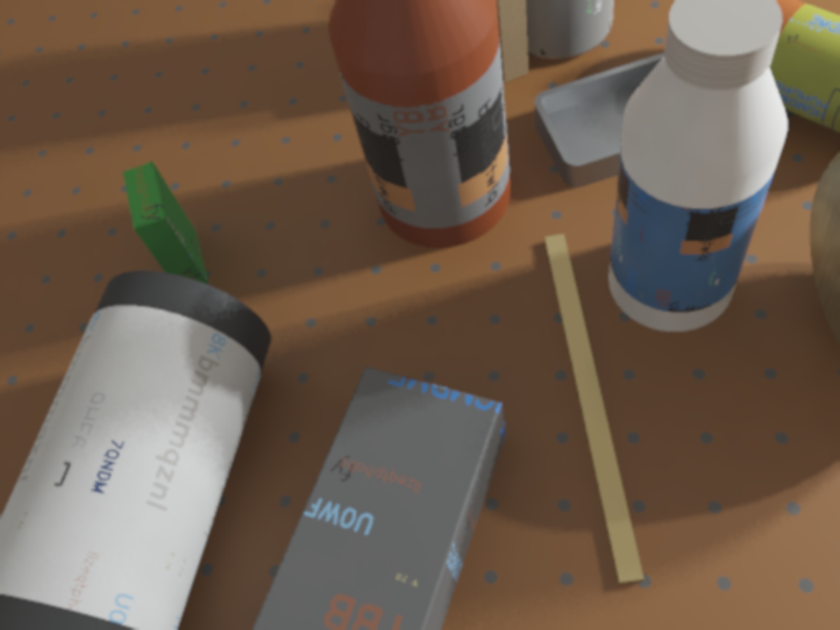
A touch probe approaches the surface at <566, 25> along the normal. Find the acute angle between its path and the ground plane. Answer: 0°
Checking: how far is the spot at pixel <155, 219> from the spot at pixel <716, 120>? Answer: 21.4 cm
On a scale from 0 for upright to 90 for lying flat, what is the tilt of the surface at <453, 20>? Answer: 31°
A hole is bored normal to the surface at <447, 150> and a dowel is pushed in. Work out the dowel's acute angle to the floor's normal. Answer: 90°
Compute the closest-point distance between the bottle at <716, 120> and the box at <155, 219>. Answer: 17.6 cm
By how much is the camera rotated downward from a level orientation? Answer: 58°
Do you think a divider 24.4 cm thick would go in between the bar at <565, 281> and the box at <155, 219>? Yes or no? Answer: no
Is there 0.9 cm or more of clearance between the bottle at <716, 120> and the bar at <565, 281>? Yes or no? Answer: yes
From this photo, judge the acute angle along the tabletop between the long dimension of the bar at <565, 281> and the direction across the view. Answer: 84°
